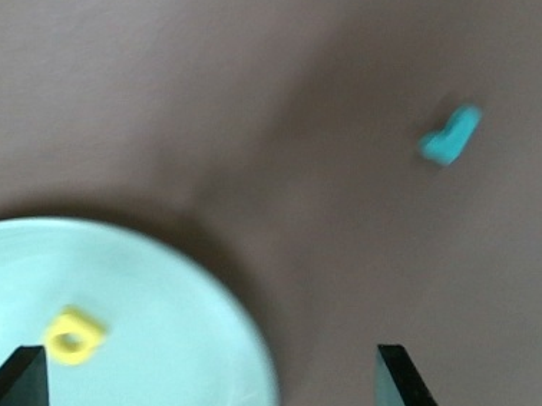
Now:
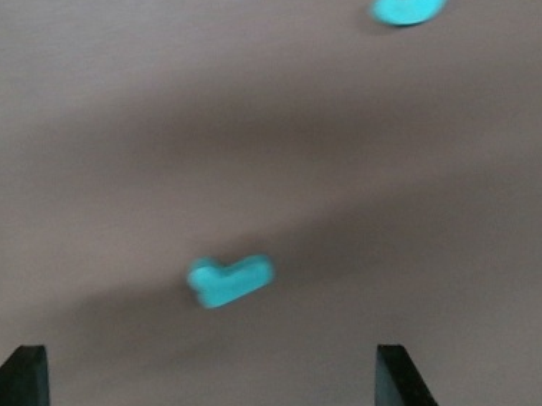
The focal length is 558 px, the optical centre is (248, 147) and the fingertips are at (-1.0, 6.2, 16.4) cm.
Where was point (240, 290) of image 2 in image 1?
[463, 138]
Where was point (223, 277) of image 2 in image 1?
[446, 137]
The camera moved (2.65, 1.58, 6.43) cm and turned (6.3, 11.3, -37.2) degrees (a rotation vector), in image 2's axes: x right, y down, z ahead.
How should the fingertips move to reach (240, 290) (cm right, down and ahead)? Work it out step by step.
Match in image 1: (463, 138)
Lens distortion: small
Corrected for the turn = (463, 138) rotated by (-6.3, -11.3, 37.2) degrees = (298, 288)
Disparity in x = 298 - 240 = 58 px
Pixels from centre = 298 - 248 = 50 px
Depth = (focal length * move right - pixels from centre * move ahead) / disparity = (558 * 2.65 - 50 * 6.43) / 58 = (1478.7 - 321.5) / 58 = 1157.2 / 58 = 20.0 cm
Right of the camera = (x - centre x) * depth / focal length = (240 - 248) * 20.0 / 558 = -0.3 cm
Down from the camera = (y - centre y) * depth / focal length = (290 - 147) * 20.0 / 558 = 5.1 cm
Offset = (right, down, depth) - fingertips = (-0.3, 5.1, 20.0) - (-1.0, 6.2, 16.4) = (0.7, -1.1, 3.6) cm
Would the fingertips close on that exact spot? no
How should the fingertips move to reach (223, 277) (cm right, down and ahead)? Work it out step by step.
Match in image 1: (446, 137)
Lens distortion: small
Corrected for the turn = (446, 137) rotated by (-6.3, -11.3, 37.2) degrees = (286, 278)
Disparity in x = 286 - 223 = 63 px
Pixels from centre = 286 - 248 = 38 px
Depth = (focal length * move right - pixels from centre * move ahead) / disparity = (558 * 2.65 - 38 * 6.43) / 63 = (1478.7 - 244.34) / 63 = 1234.36 / 63 = 19.6 cm
Right of the camera = (x - centre x) * depth / focal length = (223 - 248) * 19.6 / 558 = -0.9 cm
Down from the camera = (y - centre y) * depth / focal length = (277 - 147) * 19.6 / 558 = 4.6 cm
Offset = (right, down, depth) - fingertips = (-0.9, 4.6, 19.6) - (-1.0, 6.2, 16.4) = (0.1, -1.6, 3.2) cm
Would the fingertips close on that exact spot? no
